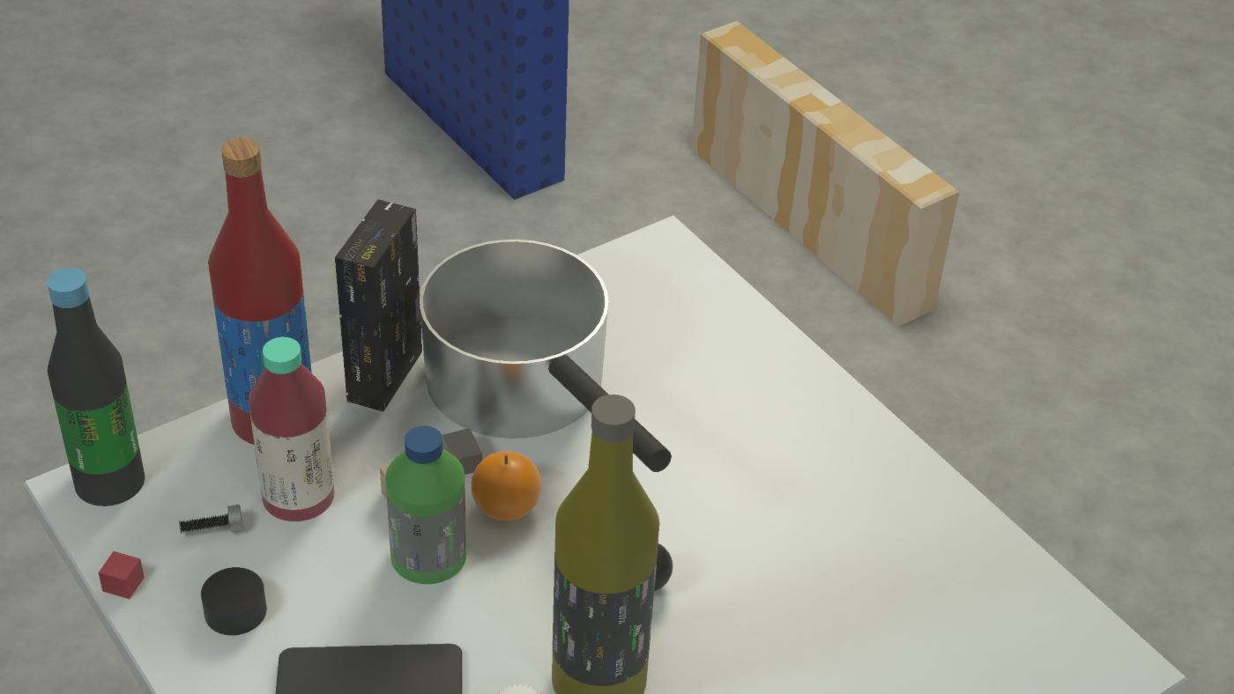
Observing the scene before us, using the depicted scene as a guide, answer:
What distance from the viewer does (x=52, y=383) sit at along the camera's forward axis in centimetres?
149.2

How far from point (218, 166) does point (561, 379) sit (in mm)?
1694

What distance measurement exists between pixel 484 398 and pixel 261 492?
210 mm

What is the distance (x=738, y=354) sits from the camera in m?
1.751

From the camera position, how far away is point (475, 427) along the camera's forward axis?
5.432 feet

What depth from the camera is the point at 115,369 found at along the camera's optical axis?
1.498 metres

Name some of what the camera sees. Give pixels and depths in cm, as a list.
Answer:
- bolt (215, 521): 155.0 cm
- box (379, 304): 159.2 cm

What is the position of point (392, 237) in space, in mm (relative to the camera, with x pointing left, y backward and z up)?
(194, -1587, 95)

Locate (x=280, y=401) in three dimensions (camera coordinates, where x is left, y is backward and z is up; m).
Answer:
(0.272, -1.487, -0.044)

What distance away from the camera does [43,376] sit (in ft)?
8.963

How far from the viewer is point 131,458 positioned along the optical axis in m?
1.562

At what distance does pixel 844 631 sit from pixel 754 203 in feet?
5.477

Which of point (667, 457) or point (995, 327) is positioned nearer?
point (667, 457)

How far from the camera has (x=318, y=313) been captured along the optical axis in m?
2.860

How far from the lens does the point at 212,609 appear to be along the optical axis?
1.467 m

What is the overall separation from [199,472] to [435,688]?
323mm

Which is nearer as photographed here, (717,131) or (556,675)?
(556,675)
